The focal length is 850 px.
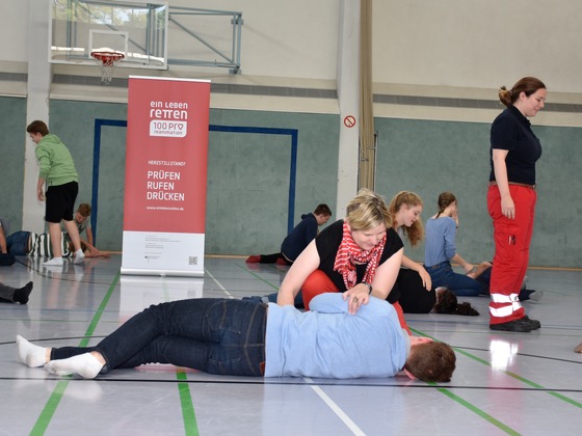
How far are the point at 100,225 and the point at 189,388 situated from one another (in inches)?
424

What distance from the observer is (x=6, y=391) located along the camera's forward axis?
318 centimetres

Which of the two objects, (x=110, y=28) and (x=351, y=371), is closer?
(x=351, y=371)

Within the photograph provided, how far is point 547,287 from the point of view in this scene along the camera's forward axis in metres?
10.2

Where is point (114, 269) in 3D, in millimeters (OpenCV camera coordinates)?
(-2036, 595, 9784)

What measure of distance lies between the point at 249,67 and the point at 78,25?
3100 millimetres

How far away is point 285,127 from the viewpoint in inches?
560

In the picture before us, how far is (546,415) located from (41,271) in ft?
22.0

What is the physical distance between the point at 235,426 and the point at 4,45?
12.2 metres

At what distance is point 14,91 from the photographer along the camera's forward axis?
13420 mm

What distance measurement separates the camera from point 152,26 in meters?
12.5

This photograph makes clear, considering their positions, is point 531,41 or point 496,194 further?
point 531,41

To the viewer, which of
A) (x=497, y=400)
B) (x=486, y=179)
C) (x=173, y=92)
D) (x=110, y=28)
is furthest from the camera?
(x=486, y=179)

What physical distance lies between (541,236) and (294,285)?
11.7m

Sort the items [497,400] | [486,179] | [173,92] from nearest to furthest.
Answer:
[497,400] < [173,92] < [486,179]

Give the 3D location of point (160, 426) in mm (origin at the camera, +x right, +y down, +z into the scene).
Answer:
(-429, 685, 2783)

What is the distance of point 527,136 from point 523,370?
2078 mm

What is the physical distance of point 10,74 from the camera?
1355 centimetres

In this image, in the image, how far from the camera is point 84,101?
1370 cm

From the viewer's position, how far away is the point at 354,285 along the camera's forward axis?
13.0 ft

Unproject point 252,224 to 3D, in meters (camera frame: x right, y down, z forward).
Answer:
(-0.66, 0.11, 14.25)

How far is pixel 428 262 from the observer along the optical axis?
7.60 meters

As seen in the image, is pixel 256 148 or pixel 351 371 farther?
pixel 256 148
